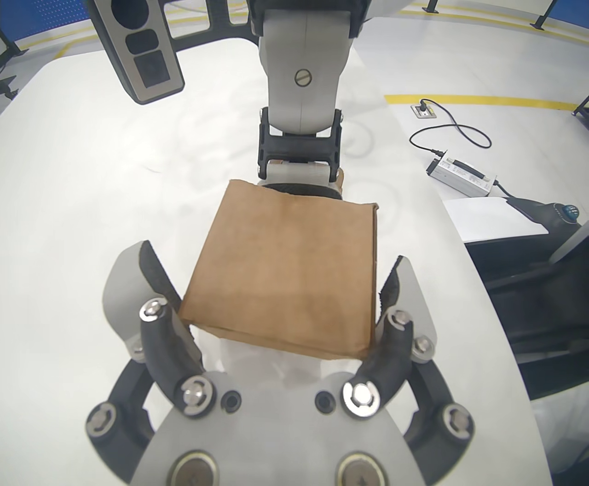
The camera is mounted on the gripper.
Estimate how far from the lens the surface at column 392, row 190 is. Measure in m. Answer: 0.232 m
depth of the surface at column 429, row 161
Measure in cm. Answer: 105.3 cm
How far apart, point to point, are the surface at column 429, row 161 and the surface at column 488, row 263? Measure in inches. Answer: 30.1 in
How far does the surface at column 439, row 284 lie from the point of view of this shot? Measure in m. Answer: 0.184 m
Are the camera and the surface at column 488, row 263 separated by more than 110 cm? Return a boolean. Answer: false
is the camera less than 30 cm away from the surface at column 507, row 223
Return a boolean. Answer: false
